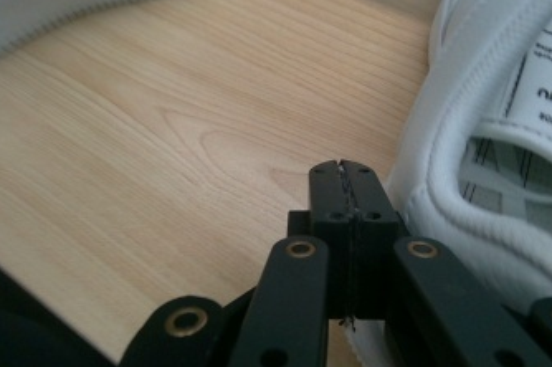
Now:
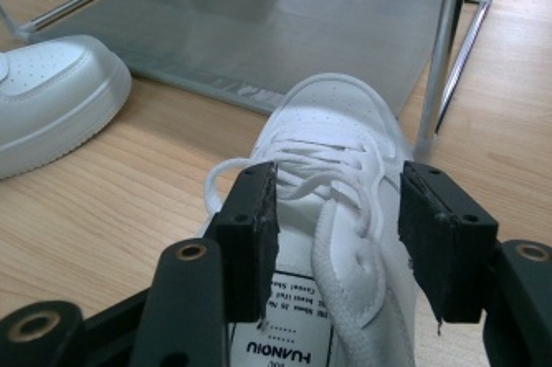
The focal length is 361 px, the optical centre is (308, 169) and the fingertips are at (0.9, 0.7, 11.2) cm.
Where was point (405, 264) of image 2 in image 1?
out of view
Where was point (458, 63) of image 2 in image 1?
out of view
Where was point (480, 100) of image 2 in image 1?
out of view
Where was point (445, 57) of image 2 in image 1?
out of view
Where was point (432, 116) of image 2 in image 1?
out of view
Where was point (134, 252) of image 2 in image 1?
[314, 88]
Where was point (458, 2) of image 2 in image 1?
out of view
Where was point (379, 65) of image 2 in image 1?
out of view
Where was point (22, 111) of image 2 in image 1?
out of view
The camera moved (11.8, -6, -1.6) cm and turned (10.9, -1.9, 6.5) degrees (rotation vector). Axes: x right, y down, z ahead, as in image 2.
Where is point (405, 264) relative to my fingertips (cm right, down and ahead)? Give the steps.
Match in image 1: out of view, so can't triangulate
Depth ≈ 13.6 cm
Right of the camera = (x − centre x) × depth ÷ focal length = (405 − 308) × 13.6 ÷ 361 = 3.7 cm
Down from the camera = (y − centre y) × depth ÷ focal length = (264 − 169) × 13.6 ÷ 361 = 3.6 cm
Offset = (right, down, depth) − fingertips = (3.7, 3.6, 13.6) − (0.9, 0.7, 11.2) = (2.8, 2.9, 2.4) cm
Would closing now pinch that exact spot? no
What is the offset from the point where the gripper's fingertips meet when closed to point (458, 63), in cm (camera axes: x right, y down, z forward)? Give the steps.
Match in image 1: out of view, so can't triangulate
Depth ≈ 32.4 cm
Right of the camera ≈ 13.6 cm
Down from the camera ≈ -9.6 cm
Offset = (right, down, depth) − fingertips = (13.6, -9.6, 32.4) − (0.9, 0.7, 11.2) = (12.7, -10.3, 21.2) cm
Would closing now pinch that exact spot? no
